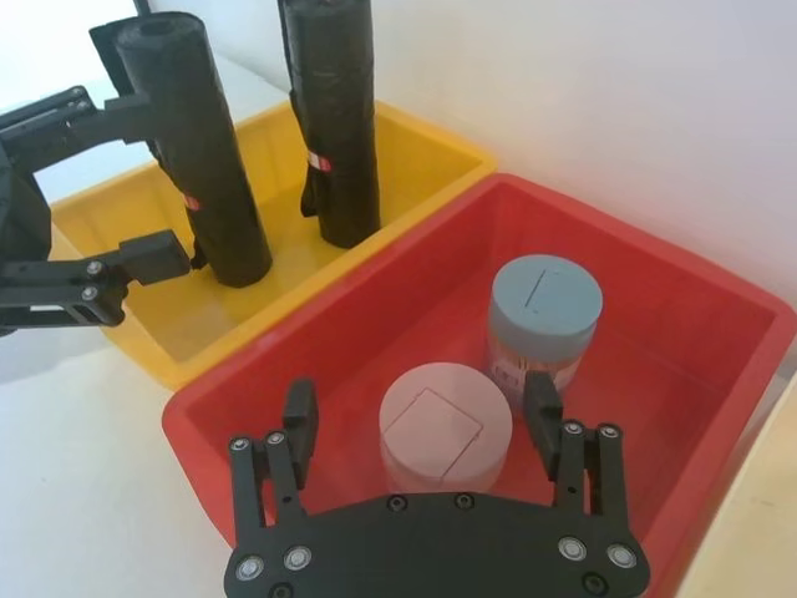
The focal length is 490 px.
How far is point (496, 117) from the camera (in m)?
0.35
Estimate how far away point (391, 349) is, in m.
0.30
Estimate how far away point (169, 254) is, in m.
0.16
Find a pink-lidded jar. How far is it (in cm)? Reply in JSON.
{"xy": [443, 422], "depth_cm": 17.6}
